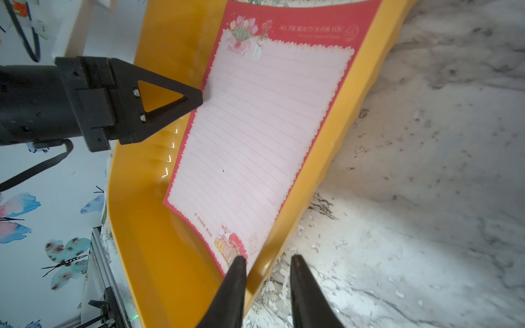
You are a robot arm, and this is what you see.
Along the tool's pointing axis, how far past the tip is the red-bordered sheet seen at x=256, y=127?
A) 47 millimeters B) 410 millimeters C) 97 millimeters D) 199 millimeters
C) 97 millimeters

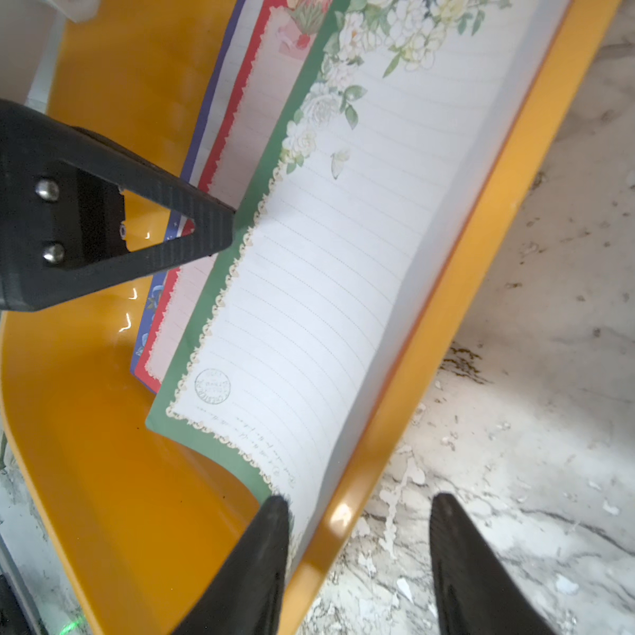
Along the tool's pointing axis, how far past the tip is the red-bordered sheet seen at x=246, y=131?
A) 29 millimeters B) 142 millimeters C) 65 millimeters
B) 142 millimeters

